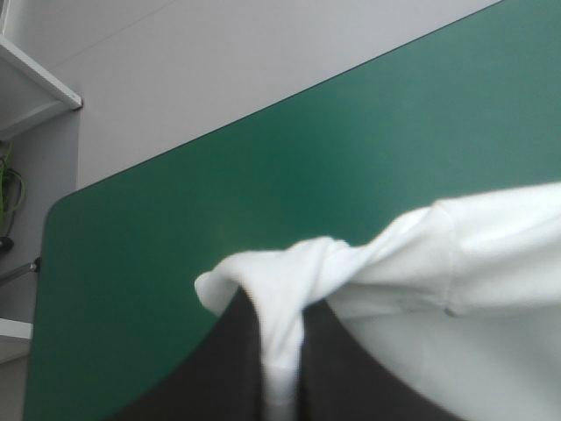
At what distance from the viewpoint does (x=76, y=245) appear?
548 mm

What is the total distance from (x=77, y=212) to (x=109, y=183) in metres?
0.055

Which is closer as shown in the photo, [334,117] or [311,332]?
[311,332]

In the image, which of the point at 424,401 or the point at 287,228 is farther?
the point at 287,228

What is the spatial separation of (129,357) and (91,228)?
0.593 feet

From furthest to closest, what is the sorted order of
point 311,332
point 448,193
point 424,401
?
point 448,193
point 311,332
point 424,401

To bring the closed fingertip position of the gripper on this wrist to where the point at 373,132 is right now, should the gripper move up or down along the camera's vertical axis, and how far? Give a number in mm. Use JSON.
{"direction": "up", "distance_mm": 92}

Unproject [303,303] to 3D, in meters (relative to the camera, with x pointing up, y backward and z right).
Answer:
(-0.026, -0.097, 0.006)

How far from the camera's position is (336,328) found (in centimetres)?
8.7

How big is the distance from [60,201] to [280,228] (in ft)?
1.099

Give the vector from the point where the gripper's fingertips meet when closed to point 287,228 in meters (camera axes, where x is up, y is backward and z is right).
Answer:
(-0.009, -0.324, 0.009)

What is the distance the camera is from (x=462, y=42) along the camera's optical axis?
46.5 centimetres

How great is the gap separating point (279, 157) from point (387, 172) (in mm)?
124

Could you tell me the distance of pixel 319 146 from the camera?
18.68 inches

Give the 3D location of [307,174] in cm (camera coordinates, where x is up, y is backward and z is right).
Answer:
(1.6, -46.4, 3.3)

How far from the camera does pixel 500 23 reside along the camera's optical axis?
45.7 centimetres

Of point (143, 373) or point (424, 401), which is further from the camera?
point (143, 373)

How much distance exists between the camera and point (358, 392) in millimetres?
65

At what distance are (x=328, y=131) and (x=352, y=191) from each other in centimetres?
8.2

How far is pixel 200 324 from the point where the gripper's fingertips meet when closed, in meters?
0.338

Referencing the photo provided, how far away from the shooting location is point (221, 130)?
54.1 cm

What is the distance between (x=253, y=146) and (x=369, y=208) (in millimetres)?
163

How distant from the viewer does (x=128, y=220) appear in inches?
20.99

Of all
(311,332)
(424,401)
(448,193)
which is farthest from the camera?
(448,193)

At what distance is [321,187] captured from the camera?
0.451m

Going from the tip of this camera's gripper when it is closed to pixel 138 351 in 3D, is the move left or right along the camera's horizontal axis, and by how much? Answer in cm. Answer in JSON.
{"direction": "left", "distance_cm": 14.2}

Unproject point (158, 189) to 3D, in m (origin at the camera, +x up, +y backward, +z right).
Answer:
(0.000, -0.538, -0.147)
